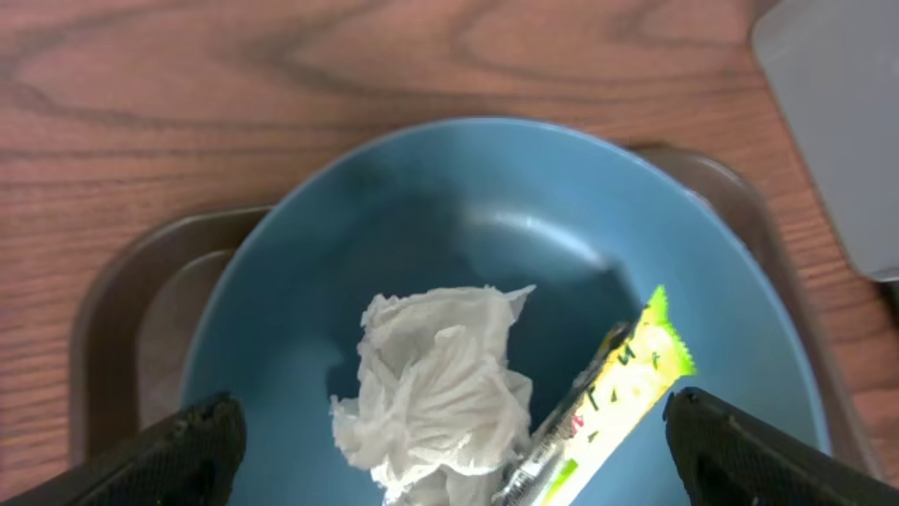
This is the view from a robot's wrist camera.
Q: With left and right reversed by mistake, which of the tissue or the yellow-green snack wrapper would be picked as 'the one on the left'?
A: the yellow-green snack wrapper
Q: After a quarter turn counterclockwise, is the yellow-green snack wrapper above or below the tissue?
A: above
